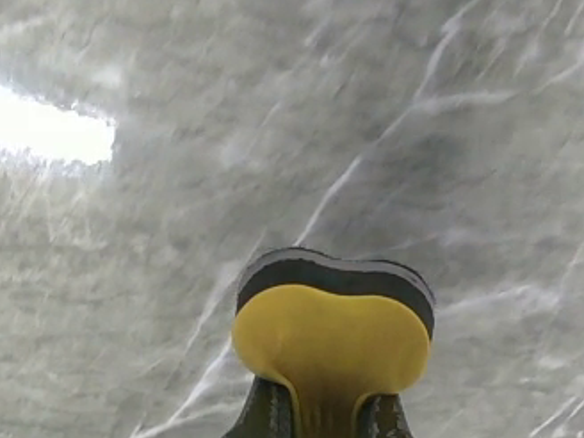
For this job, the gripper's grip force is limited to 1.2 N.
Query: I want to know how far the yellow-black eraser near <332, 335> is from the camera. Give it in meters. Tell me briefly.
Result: 0.125 m from the camera.
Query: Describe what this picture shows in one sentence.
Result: A gripper holds a rounded yellow and black object above a shiny grey marble-look surface with whitish veins and a bright light reflection on the left.
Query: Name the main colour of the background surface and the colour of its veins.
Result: Grey with whitish veins
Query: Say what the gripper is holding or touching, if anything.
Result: The gripper is holding a yellow object with a black and grey layer along its far edge.
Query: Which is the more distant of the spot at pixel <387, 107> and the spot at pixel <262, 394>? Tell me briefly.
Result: Farther: the spot at pixel <387, 107>
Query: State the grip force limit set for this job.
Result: 1.2 N
